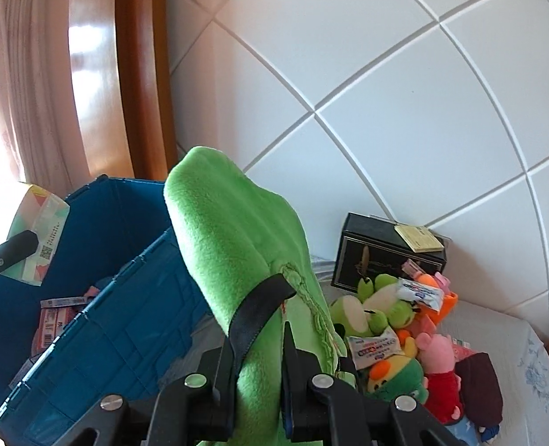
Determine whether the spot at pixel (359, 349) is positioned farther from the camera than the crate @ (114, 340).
Yes.
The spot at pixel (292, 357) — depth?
8.5cm.
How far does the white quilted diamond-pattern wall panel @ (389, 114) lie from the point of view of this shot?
60.2cm.
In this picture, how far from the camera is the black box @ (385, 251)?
63.1cm.
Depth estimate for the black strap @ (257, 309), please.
9.3cm.
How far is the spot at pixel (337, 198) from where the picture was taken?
76.9cm.
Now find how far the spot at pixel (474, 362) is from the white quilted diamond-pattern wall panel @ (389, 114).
61.8cm.
